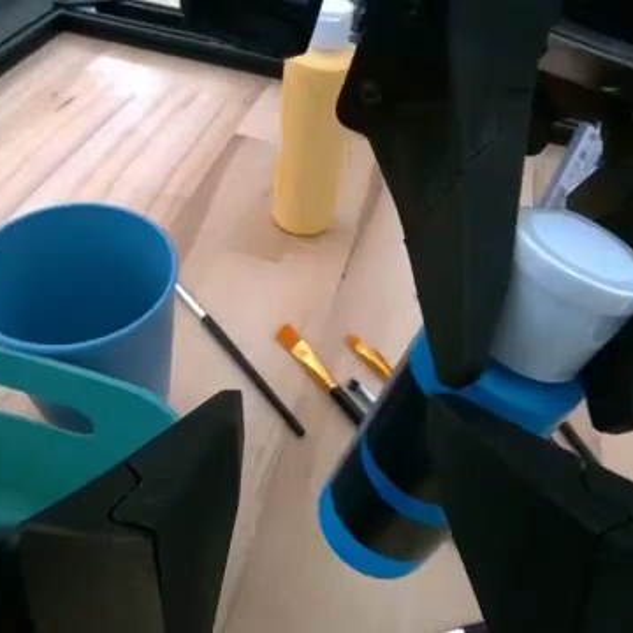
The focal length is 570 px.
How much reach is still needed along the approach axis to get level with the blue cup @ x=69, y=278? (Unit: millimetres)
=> 168
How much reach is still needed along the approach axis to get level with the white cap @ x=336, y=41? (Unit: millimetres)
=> 283
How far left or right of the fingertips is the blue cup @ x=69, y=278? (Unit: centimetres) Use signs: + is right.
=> -11.6
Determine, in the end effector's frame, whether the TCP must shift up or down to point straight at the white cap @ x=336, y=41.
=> up
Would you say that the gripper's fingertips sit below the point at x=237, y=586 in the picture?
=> no
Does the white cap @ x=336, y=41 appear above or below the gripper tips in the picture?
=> above
